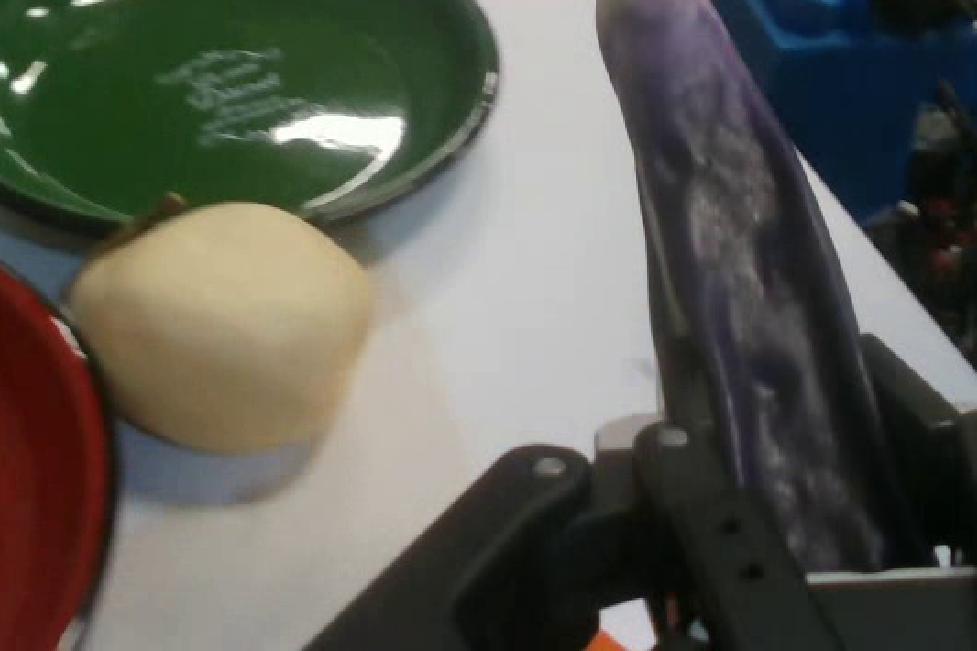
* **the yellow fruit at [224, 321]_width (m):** 0.09
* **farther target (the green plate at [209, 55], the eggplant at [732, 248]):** green plate
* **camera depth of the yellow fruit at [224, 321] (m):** 0.32
